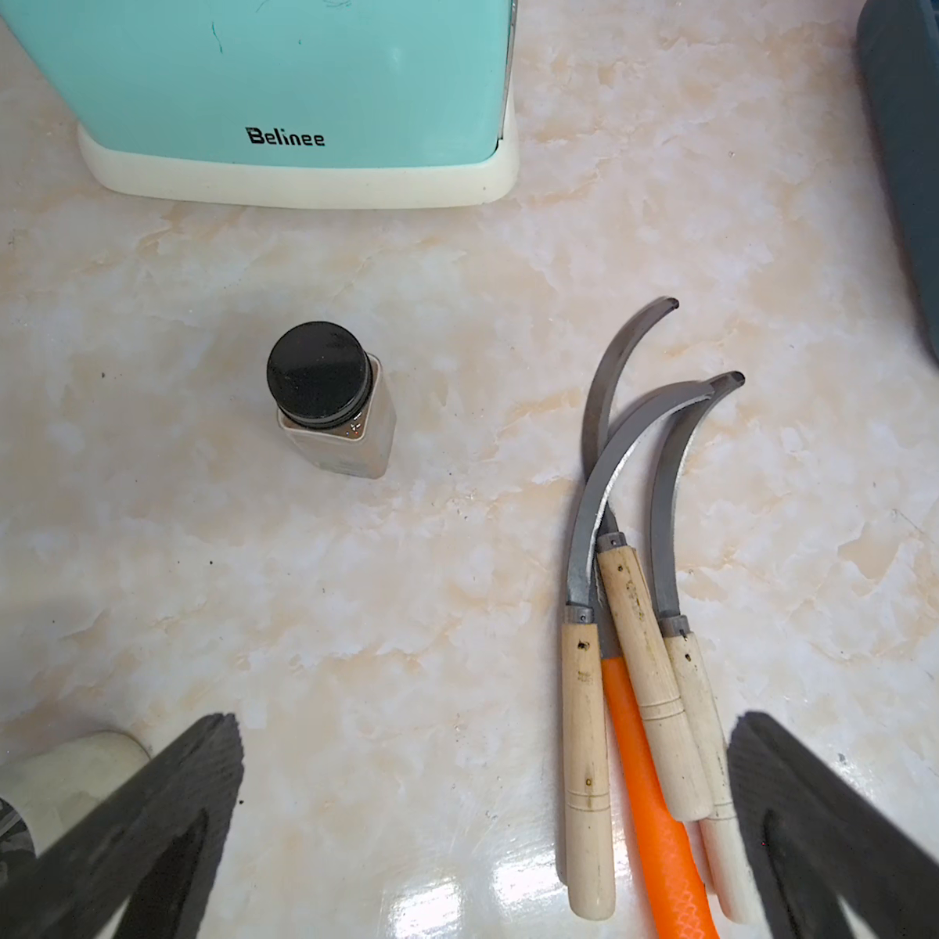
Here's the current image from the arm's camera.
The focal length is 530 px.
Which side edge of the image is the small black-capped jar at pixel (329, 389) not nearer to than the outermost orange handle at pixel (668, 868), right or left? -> Right.
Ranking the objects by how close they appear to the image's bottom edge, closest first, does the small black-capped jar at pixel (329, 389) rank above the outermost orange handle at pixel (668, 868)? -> No.
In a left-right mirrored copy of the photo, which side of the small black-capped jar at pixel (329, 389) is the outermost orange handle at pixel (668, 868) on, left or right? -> Left.
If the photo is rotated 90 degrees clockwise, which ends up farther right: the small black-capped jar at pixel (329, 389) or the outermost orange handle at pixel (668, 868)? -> The small black-capped jar.
